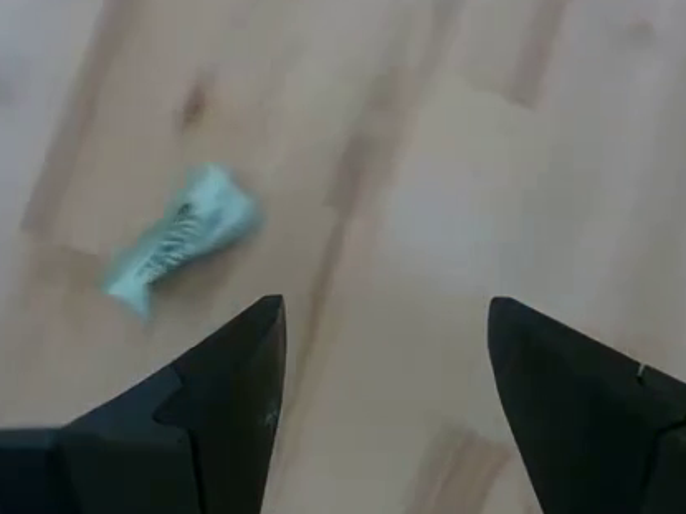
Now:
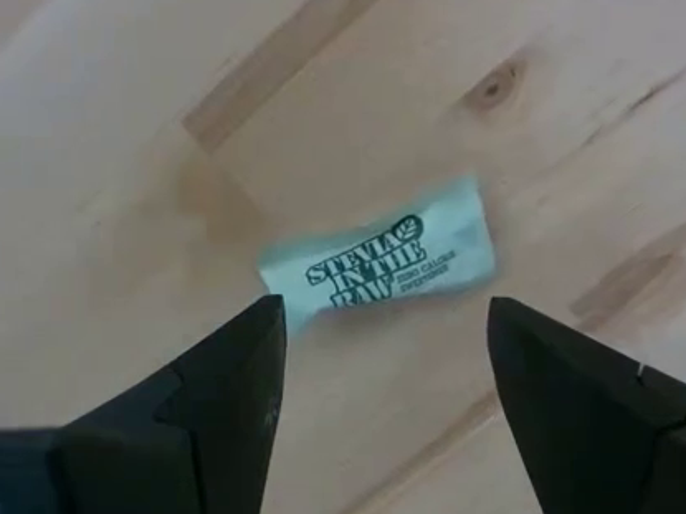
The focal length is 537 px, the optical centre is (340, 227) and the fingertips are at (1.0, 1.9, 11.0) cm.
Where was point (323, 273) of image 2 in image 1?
[147, 268]
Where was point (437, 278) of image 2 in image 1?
[216, 229]
